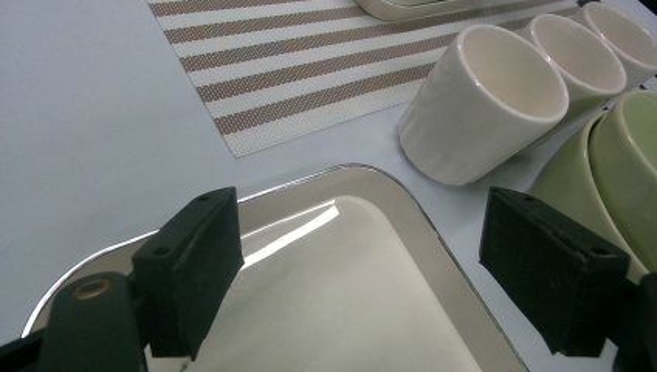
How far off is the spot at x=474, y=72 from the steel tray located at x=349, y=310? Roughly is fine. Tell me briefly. roughly 14 centimetres
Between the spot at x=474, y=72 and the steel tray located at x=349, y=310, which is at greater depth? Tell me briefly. That's the spot at x=474, y=72.
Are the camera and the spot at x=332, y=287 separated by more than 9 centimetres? yes
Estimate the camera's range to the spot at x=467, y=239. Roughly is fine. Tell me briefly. Depth: 19 centimetres.
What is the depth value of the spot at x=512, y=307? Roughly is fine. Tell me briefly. About 18 centimetres.
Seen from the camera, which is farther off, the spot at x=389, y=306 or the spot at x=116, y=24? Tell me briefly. The spot at x=116, y=24 sits farther back.
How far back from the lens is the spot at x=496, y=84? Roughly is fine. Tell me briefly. That's 19 centimetres.
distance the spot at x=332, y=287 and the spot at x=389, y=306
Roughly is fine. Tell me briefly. Best guess: 3 centimetres.
